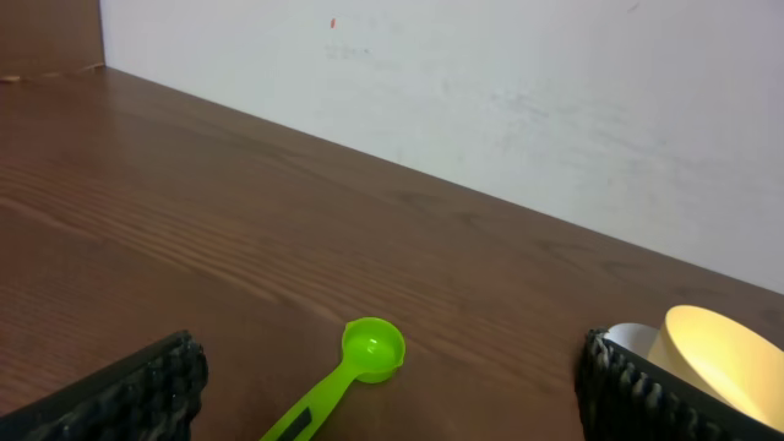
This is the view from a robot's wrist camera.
[request] Moving the gripper 80 millimeters ahead, are its fingertips carried past the scoop located at <374, 343>?
[reply] No
[request] Taking the pale yellow bowl located at <708, 349> as the fixed target, in which direction, right or left, must the scoop located at <374, 343> travel within the frame?
[reply] Right
